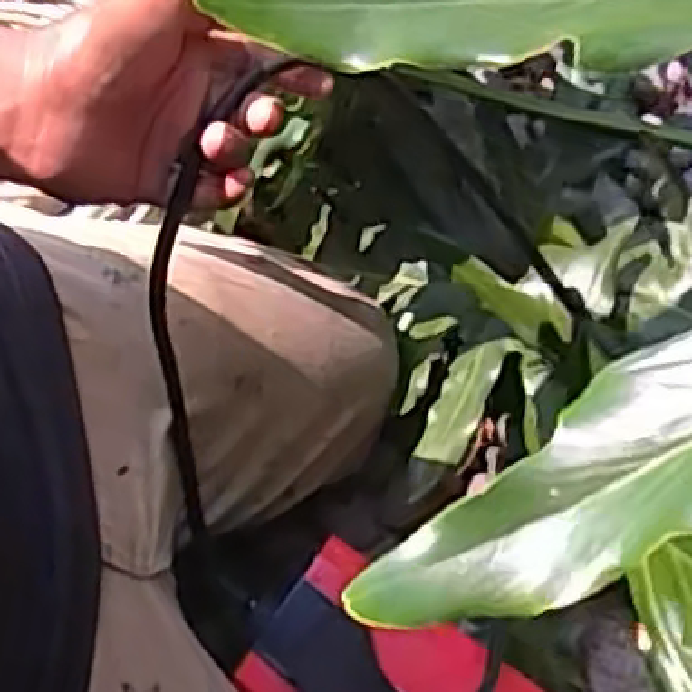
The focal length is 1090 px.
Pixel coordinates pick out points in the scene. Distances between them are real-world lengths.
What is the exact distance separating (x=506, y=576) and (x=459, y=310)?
0.550 m

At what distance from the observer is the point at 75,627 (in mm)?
512

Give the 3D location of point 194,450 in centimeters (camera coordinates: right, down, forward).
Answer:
(-8.6, 5.8, 62.2)

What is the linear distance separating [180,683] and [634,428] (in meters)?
0.349

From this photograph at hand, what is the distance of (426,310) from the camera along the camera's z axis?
83.7 cm

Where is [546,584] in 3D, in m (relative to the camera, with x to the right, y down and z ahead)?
(0.046, 0.055, 0.279)

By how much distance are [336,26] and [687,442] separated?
129 mm

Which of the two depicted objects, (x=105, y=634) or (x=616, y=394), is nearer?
(x=616, y=394)

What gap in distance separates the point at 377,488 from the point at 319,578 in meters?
0.189

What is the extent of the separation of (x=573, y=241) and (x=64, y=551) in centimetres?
38.9

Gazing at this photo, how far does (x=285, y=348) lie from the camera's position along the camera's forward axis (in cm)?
67.6

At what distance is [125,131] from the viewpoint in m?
0.432

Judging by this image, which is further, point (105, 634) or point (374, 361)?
point (374, 361)

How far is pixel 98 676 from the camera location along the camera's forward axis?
0.525 meters

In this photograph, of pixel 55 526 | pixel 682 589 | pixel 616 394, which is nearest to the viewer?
pixel 616 394

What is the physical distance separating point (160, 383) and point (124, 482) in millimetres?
57

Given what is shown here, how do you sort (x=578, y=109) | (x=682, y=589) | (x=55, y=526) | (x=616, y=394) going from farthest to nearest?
1. (x=578, y=109)
2. (x=682, y=589)
3. (x=55, y=526)
4. (x=616, y=394)

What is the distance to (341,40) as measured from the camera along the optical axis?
24.8 centimetres

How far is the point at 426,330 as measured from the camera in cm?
82.5

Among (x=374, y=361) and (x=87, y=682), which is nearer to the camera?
(x=87, y=682)

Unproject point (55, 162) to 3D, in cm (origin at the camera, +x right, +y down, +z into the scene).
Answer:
(-11.4, -7.2, 41.1)

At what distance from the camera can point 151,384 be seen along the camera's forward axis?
1.938ft

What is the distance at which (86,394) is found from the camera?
572 mm
